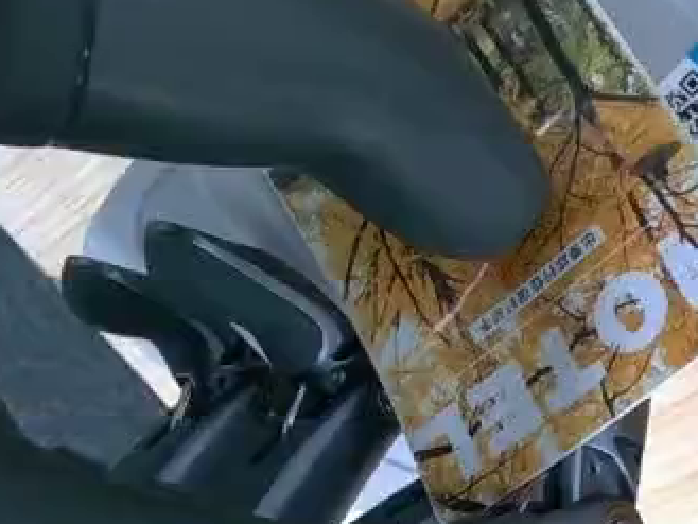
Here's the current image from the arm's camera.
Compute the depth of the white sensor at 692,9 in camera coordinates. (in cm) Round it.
14 cm

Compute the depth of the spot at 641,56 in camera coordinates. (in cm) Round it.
14 cm

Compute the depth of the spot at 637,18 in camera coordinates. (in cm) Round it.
14 cm

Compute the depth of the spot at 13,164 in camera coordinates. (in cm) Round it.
23 cm

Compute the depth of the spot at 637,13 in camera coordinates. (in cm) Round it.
14 cm

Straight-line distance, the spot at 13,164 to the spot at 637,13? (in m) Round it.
0.15 m

